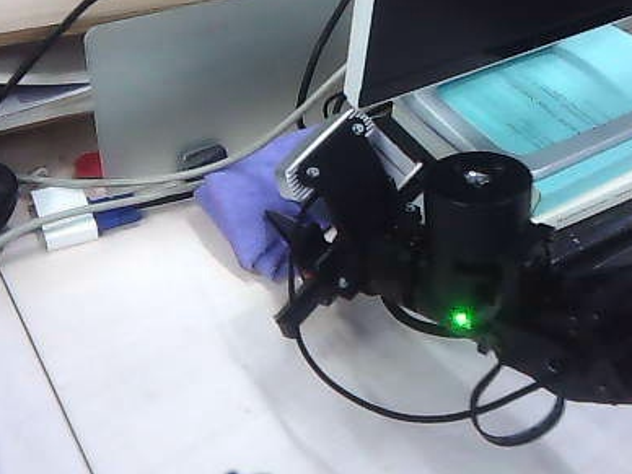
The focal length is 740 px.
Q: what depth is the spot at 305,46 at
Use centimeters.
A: 62.8 cm
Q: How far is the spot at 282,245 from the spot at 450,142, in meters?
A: 0.155 m
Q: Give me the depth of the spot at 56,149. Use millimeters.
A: 654 mm
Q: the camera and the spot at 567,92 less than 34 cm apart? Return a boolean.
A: false
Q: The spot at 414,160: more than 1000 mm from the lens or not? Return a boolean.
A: false
